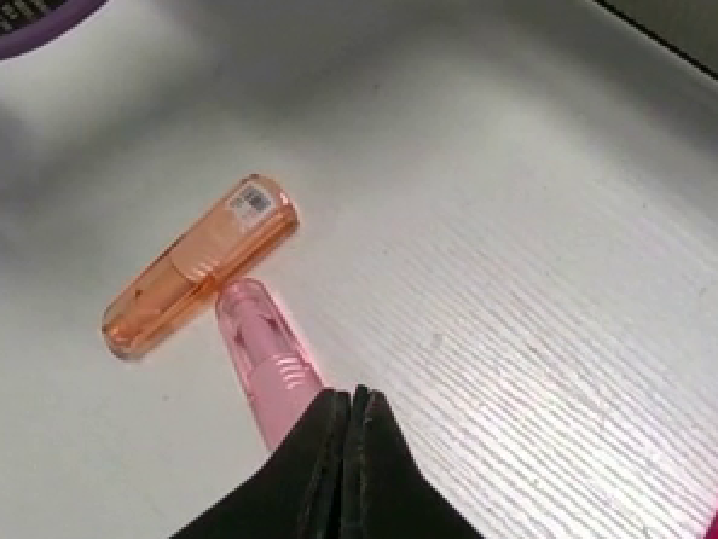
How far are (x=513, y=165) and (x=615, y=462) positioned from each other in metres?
0.119

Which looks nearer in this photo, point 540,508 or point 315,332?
point 540,508

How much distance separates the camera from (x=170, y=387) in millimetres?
345

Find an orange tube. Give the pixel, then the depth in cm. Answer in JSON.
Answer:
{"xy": [199, 267], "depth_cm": 35.3}

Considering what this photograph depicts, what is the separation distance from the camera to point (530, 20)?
0.387 metres

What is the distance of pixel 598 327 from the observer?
324 mm

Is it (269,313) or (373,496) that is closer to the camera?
(373,496)

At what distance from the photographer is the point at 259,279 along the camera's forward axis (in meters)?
0.358

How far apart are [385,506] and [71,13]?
0.253 meters

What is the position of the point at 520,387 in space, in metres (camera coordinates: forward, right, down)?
(0.319, 0.055, 0.040)

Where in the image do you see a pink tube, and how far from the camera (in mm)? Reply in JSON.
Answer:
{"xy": [259, 356], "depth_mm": 333}

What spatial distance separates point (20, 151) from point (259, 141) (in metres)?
0.106

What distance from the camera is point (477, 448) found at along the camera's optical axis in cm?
31.3

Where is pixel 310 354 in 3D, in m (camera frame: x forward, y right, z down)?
(0.340, -0.017, 0.031)

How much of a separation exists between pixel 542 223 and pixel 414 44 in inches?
3.93

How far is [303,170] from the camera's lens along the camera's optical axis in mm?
376

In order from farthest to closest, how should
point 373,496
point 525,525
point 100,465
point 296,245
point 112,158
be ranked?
point 112,158 > point 296,245 > point 100,465 > point 525,525 > point 373,496

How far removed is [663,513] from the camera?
292mm

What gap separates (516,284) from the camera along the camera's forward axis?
0.337 meters

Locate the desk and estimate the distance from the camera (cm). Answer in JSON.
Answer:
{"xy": [586, 271], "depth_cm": 33.4}
